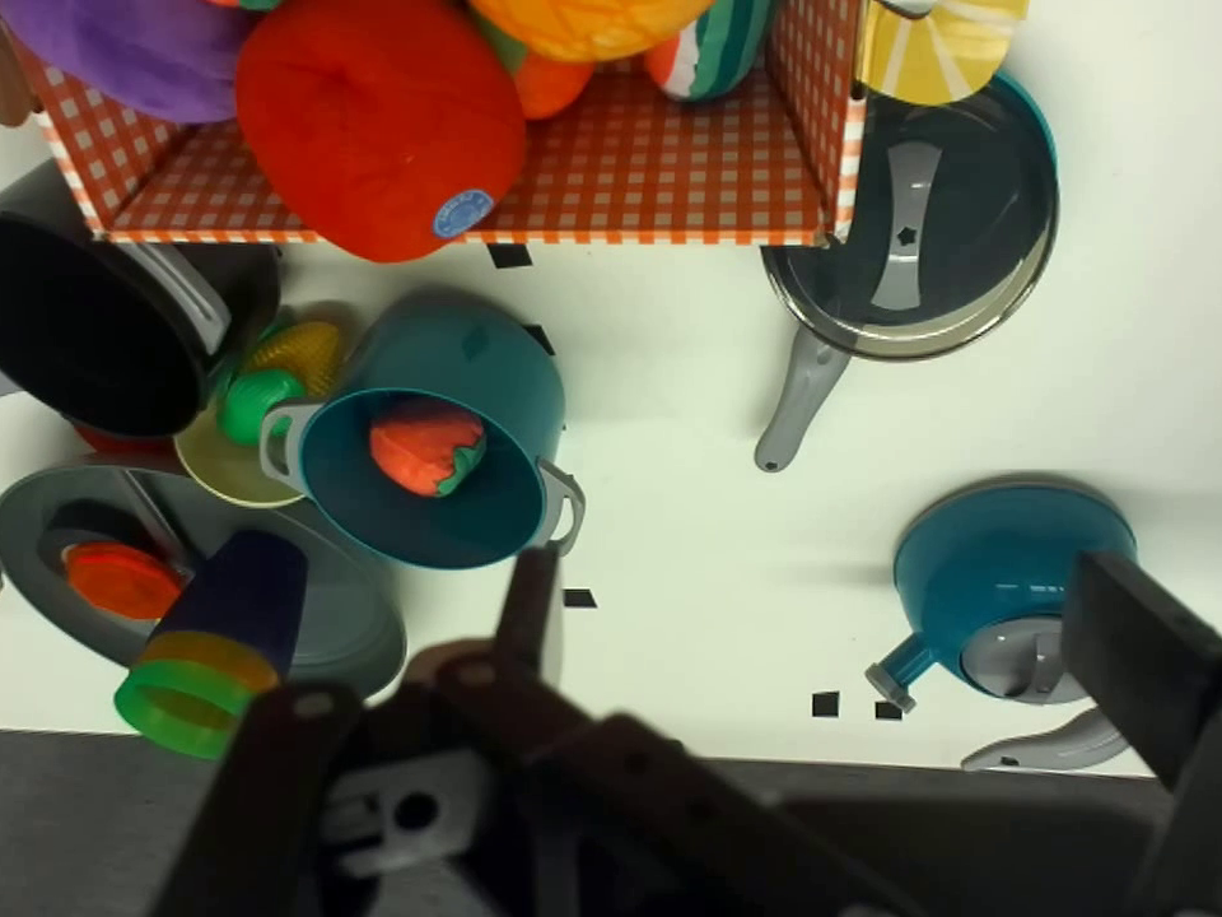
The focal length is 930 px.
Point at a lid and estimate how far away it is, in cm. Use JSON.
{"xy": [904, 291], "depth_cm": 38.5}
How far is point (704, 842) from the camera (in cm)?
8.1
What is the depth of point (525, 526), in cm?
44.3
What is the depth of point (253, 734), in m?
0.103
